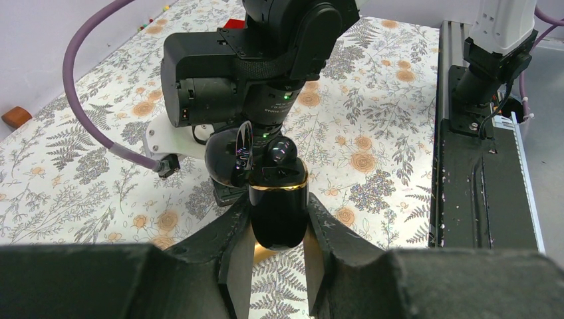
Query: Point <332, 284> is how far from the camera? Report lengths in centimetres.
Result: 6.1 centimetres
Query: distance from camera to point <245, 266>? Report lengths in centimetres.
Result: 10.4 centimetres
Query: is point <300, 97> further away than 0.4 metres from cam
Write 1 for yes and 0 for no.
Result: 1
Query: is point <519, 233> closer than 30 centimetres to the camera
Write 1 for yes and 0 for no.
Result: 0
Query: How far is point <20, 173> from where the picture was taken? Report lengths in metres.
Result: 0.448 metres
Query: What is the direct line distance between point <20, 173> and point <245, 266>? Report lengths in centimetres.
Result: 53.0 centimetres
